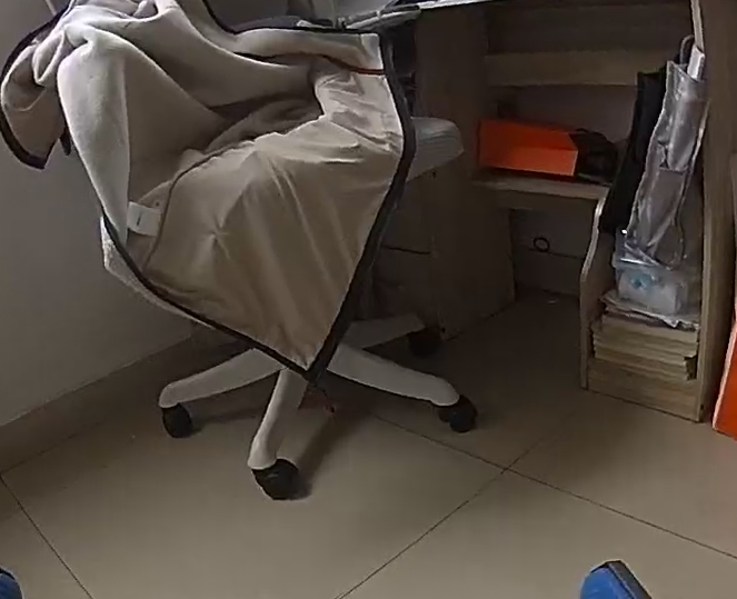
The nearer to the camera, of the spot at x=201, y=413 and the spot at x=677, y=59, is the spot at x=677, y=59.
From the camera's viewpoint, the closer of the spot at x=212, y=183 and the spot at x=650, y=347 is the spot at x=212, y=183.
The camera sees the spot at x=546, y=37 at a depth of 135 cm.
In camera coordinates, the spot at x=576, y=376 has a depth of 125 cm.
